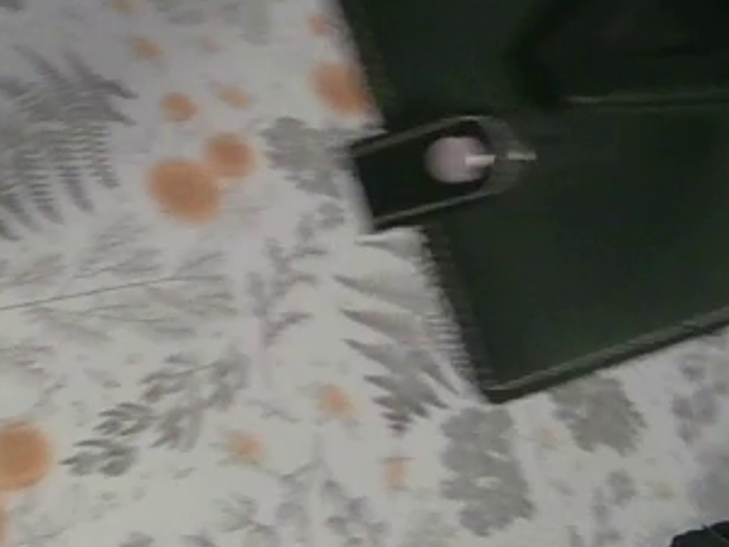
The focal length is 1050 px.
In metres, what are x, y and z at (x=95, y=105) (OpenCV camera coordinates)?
(-0.143, -0.089, 0.541)

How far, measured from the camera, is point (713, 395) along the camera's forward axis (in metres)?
0.66

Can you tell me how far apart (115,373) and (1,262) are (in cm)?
7.4

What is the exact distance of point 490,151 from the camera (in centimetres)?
24.0

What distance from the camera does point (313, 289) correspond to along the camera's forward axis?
0.55 meters

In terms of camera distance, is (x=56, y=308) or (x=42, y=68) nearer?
(x=56, y=308)

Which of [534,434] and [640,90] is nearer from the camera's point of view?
[640,90]

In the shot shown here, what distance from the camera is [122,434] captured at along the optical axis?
0.45 metres

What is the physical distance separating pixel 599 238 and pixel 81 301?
0.963 feet

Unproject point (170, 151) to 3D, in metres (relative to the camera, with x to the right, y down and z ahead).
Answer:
(-0.104, -0.065, 0.549)

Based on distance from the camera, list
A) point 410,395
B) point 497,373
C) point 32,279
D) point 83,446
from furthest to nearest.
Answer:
1. point 410,395
2. point 32,279
3. point 83,446
4. point 497,373

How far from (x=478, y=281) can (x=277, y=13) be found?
45.1 cm

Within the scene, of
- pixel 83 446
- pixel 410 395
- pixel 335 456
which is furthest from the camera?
pixel 410 395

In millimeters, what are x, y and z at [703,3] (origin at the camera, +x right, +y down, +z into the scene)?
(79, -65, 266)

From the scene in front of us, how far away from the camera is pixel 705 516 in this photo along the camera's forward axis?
602mm

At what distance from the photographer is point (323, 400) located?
0.52m

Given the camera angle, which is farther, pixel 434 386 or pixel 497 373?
pixel 434 386

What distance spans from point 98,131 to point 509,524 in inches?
11.07

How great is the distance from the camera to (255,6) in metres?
0.65

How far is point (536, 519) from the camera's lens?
0.54 m

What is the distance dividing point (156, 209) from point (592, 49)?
1.050 ft

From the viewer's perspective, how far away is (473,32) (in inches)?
9.83

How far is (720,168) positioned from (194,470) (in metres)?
0.28
